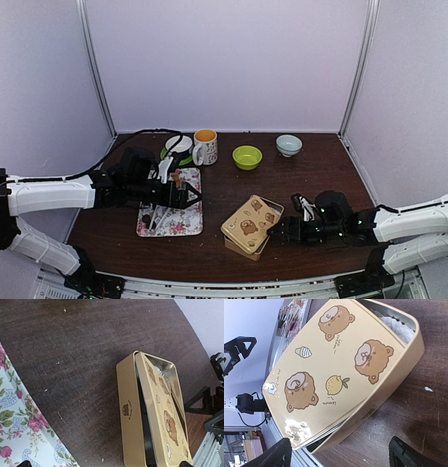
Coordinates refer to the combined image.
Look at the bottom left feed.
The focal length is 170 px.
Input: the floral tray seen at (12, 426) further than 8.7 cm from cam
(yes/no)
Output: Yes.
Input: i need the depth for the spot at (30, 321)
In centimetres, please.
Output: 24.6
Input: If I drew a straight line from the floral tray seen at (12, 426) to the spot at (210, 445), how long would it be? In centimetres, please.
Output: 48.3
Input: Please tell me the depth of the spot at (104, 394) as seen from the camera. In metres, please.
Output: 0.278
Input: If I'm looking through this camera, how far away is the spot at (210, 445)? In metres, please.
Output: 0.413
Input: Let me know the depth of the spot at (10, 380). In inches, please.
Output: 7.8
